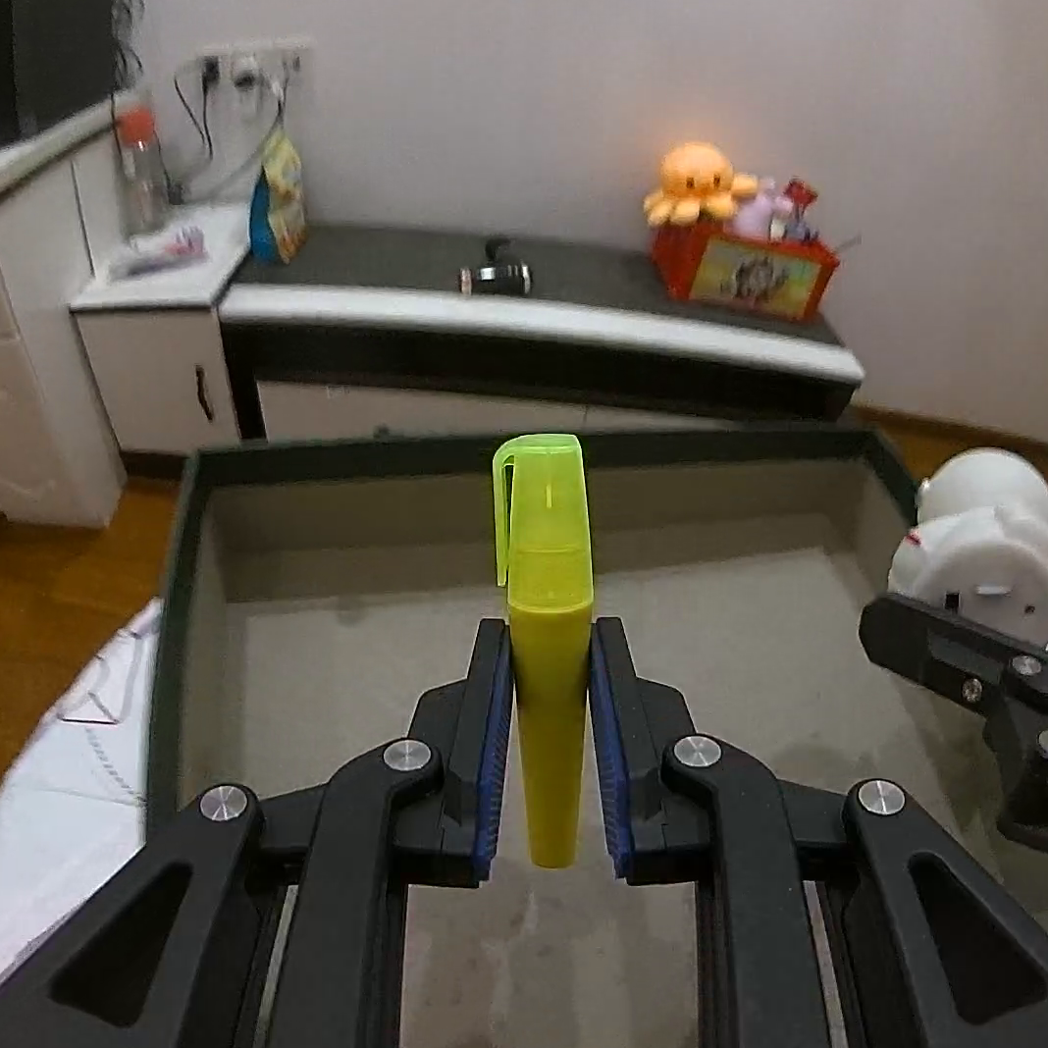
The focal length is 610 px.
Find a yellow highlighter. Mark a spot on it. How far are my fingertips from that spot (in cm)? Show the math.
Where the fingertips would meet: pixel (541, 639), depth ≈ 13.1 cm
Yellow highlighter: pixel (538, 471), depth ≈ 10.7 cm
Forward = object depth - fingertip depth = 10.7 - 13.1 = -2.4 cm
Right of the fingertips ≈ -0.1 cm
Down from the fingertips ≈ -3.6 cm
Total distance = √(forward² + right² + down²) = √((-2.4)² + (-0.1)² + (-3.6)²) = 4.3 cm
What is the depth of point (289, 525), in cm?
19.9
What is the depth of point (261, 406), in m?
0.983
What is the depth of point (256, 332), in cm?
88.3
